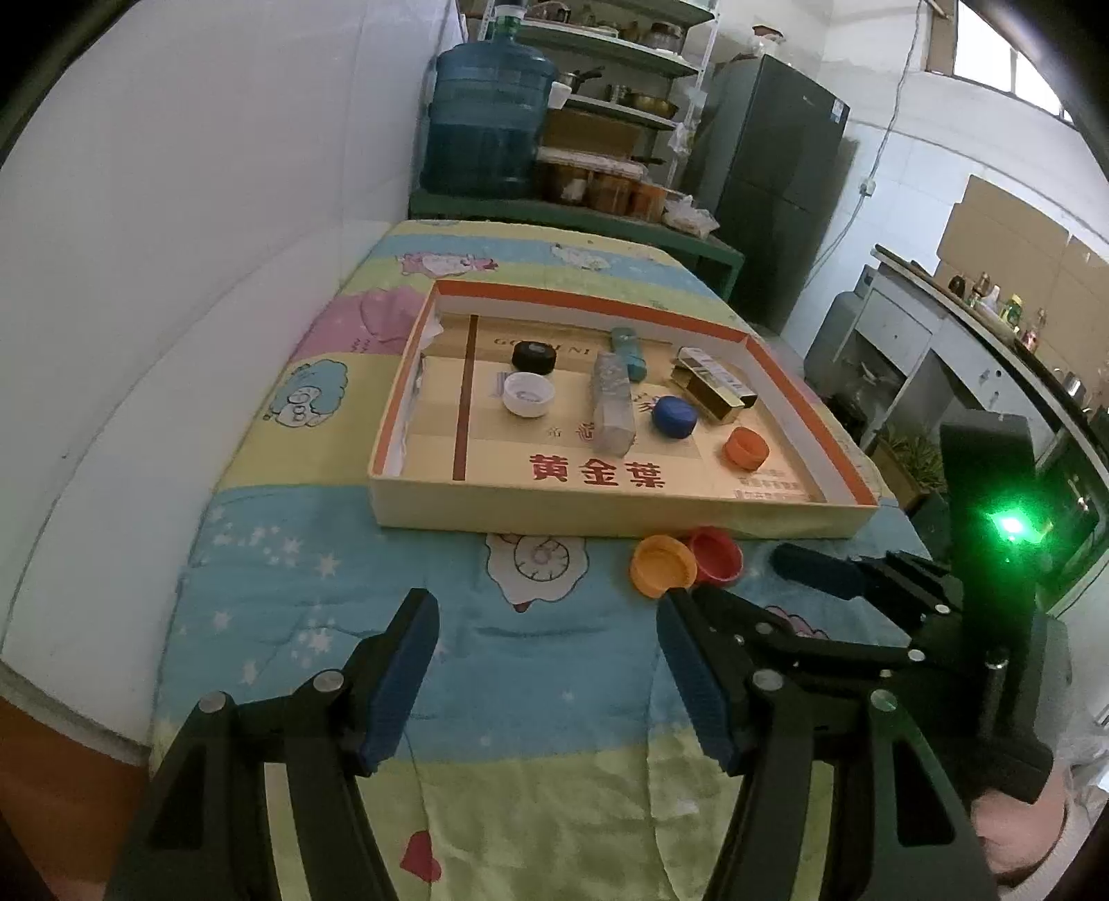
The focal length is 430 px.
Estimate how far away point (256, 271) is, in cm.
19.6
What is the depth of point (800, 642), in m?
0.121
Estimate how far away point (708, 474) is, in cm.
25.3
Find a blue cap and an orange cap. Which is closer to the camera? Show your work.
Blue cap: pixel (676, 417), depth ≈ 26.2 cm
Orange cap: pixel (664, 564), depth ≈ 19.0 cm
Comparison: 19.0 < 26.2
Closer to the camera: orange cap
